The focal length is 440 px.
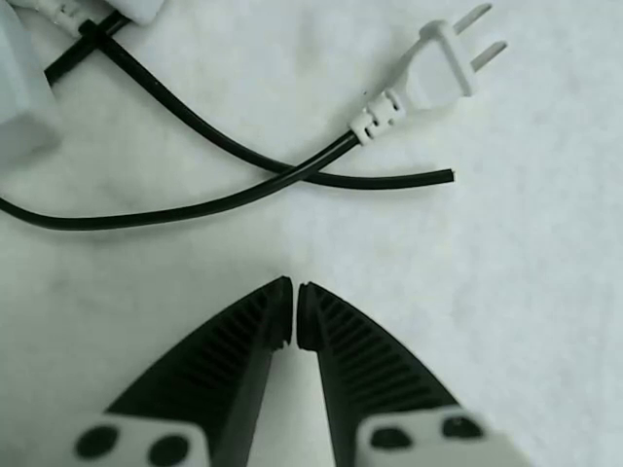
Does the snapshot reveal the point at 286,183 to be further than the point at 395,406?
Yes

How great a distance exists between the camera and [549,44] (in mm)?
140

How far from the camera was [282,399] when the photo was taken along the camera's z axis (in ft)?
0.43

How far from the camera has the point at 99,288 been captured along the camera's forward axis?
0.14 metres

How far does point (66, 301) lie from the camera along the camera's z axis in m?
0.14

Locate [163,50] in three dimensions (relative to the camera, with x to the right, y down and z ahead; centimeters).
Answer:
(-4.5, -5.6, 14.1)

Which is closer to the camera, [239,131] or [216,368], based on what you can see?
[216,368]

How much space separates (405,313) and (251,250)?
0.05m

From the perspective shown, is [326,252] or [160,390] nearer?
[160,390]

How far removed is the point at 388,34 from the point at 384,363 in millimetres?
101

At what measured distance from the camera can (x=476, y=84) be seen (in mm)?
136

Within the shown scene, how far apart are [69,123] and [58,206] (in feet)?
0.09

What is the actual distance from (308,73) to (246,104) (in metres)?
0.02

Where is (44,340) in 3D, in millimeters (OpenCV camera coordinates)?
(-79, 34, 135)

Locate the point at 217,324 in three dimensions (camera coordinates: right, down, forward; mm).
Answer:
(-21, 23, 107)

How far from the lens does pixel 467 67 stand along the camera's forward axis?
0.440 feet

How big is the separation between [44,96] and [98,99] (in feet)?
0.05

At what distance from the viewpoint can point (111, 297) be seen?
0.14m

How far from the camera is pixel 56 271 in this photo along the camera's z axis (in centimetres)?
13.6

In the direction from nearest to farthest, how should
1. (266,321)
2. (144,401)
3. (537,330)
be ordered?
(144,401) < (266,321) < (537,330)

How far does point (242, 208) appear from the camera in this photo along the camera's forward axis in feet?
0.45

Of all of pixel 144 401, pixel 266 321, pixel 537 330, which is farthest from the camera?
pixel 537 330

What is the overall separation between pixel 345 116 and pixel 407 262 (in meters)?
0.05
